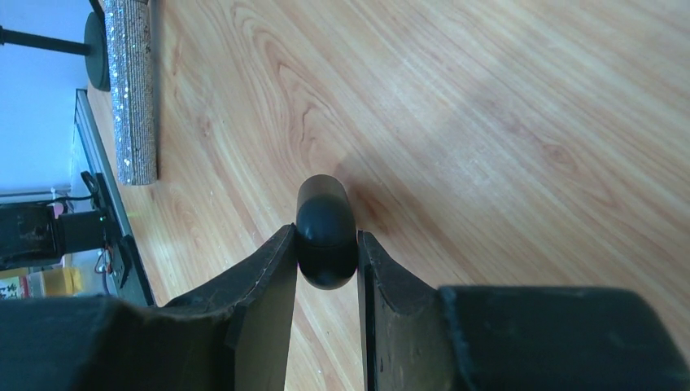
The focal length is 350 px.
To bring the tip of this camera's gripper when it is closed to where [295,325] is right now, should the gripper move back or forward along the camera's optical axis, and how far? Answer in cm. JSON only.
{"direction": "forward", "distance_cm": 8.5}

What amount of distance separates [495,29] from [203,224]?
285 millimetres

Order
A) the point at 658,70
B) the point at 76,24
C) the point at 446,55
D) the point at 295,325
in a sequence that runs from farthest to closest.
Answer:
the point at 76,24
the point at 295,325
the point at 446,55
the point at 658,70

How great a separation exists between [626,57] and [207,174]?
29.0 centimetres

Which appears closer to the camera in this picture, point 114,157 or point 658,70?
point 658,70

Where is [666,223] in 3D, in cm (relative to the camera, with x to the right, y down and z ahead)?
(9.4, 0.9, 10.0)

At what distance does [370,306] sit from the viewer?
88 millimetres

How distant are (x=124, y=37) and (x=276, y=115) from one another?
226 millimetres

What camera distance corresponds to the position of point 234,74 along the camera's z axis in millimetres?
261

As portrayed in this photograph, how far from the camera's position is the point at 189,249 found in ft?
1.160

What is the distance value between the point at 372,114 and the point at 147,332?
147 millimetres

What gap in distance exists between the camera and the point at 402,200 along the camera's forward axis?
16.5 centimetres

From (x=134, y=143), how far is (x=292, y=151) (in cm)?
23.8

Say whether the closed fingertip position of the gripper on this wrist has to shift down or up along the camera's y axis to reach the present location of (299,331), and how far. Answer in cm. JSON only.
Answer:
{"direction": "down", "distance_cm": 7.4}

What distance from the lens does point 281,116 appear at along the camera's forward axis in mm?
225

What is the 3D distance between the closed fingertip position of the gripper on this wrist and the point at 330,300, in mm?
74

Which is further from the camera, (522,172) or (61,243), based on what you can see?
(61,243)

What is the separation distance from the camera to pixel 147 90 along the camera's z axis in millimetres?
364

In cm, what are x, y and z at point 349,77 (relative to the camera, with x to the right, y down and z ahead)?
(0.4, -6.0, 18.1)

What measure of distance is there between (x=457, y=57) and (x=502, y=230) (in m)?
0.071

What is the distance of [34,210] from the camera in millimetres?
485

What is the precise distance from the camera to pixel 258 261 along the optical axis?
0.102 m

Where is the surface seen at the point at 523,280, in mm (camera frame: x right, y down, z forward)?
(68, 32, 129)

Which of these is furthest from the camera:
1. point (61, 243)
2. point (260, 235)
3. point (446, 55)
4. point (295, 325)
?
point (61, 243)

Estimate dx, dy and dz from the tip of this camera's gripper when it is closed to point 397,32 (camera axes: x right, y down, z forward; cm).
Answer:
(3.1, -9.1, 0.9)

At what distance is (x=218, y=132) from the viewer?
288mm

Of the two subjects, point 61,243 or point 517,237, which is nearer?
point 517,237
